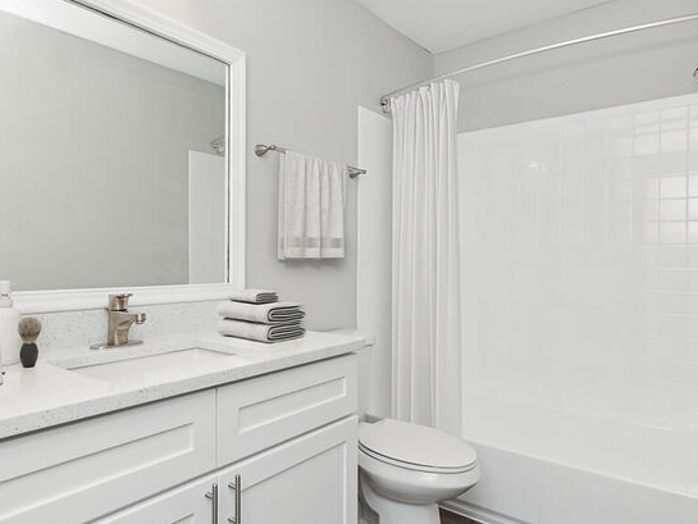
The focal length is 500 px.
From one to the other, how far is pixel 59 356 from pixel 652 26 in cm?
239

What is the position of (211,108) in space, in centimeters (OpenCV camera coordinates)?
(-50, -56, 183)

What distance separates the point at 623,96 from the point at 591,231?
69 cm

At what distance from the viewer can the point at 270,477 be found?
1268mm

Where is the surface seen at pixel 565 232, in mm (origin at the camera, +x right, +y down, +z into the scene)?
(1172, -160, 2781)

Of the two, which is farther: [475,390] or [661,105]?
[475,390]

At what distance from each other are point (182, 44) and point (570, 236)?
7.03ft

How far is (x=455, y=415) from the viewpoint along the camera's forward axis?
7.68 feet

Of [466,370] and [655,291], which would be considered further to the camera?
[466,370]

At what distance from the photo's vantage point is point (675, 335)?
8.11 ft

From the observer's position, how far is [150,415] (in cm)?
99

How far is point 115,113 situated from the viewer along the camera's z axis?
1.56m

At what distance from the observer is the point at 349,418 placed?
1553 mm

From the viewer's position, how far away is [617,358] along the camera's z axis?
8.59 ft

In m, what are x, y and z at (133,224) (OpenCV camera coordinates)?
(-0.69, -0.12, 1.59)

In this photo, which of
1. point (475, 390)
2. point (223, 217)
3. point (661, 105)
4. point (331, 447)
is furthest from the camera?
point (475, 390)

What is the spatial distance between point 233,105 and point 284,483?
4.34ft

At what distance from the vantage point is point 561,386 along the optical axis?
109 inches

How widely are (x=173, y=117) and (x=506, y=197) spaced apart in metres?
1.98

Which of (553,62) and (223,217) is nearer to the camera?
(223,217)

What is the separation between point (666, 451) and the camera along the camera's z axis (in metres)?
2.37

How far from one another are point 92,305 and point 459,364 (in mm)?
1598

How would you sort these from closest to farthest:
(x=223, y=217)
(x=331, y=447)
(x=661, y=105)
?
(x=331, y=447) < (x=223, y=217) < (x=661, y=105)
